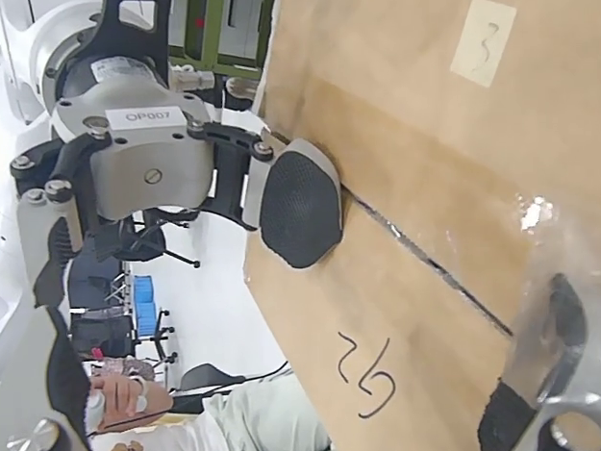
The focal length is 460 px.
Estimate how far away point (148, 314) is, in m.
4.46
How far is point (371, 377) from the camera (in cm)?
19.5
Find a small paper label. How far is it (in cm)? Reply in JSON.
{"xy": [485, 41], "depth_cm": 12.4}
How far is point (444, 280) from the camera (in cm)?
15.0
